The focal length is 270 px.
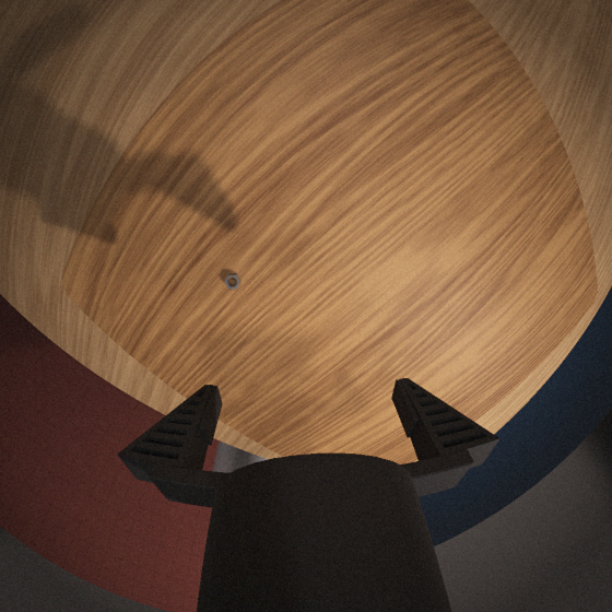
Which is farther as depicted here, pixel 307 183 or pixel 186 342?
pixel 186 342

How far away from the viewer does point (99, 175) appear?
0.140 metres

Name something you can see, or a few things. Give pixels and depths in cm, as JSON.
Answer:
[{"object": "nut", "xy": [230, 284], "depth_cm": 17.8}]

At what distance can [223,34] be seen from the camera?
0.106m

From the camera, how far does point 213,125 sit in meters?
0.135

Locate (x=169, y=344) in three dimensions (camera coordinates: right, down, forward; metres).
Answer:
(-0.111, 0.032, 0.200)

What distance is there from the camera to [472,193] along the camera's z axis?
158mm

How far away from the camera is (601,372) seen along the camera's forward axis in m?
1.261

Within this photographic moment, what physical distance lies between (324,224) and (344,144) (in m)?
0.054

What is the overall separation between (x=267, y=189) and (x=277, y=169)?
1.4 cm

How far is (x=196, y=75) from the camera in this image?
0.118 m

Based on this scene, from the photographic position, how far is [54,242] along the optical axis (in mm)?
156

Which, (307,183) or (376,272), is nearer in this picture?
(307,183)

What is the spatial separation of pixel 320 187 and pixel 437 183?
0.081m

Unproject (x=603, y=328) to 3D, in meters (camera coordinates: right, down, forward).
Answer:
(2.083, 0.157, 1.046)

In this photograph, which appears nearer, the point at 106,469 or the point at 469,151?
the point at 469,151

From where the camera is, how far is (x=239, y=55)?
0.114 m

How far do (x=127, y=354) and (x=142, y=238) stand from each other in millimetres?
111
